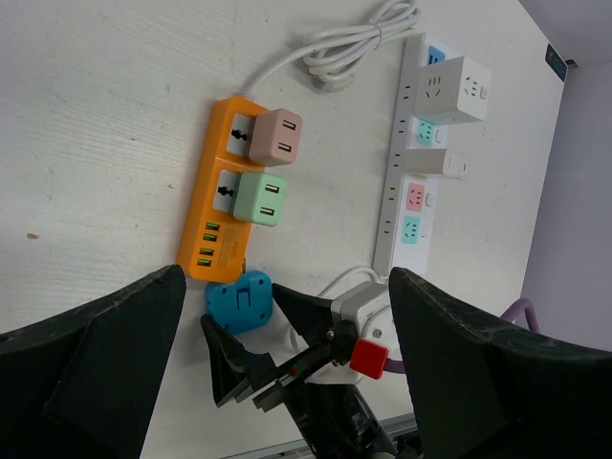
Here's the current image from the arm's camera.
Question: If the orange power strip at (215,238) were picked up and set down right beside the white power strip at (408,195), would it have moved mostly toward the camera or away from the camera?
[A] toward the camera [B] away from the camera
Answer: B

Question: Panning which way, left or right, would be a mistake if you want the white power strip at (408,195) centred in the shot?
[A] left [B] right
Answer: A

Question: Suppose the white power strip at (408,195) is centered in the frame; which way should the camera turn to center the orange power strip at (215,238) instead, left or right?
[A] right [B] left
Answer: B

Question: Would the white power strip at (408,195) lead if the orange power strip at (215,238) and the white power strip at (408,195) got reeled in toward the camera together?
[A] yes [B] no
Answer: B

